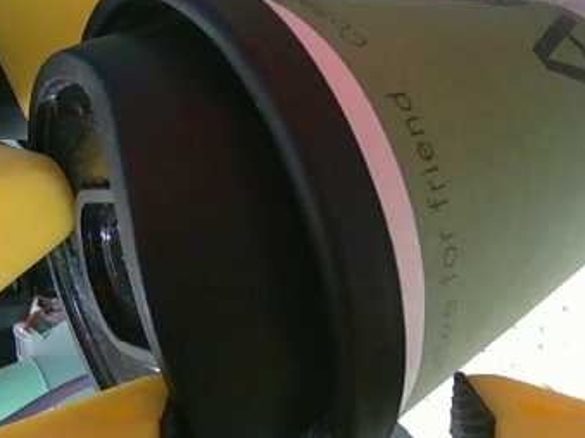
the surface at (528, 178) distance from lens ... 10.3 centimetres
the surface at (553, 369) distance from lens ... 19.7 centimetres
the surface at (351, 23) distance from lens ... 9.4 centimetres
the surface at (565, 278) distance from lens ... 12.8 centimetres
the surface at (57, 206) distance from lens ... 11.6 centimetres
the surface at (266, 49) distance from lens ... 8.0 centimetres
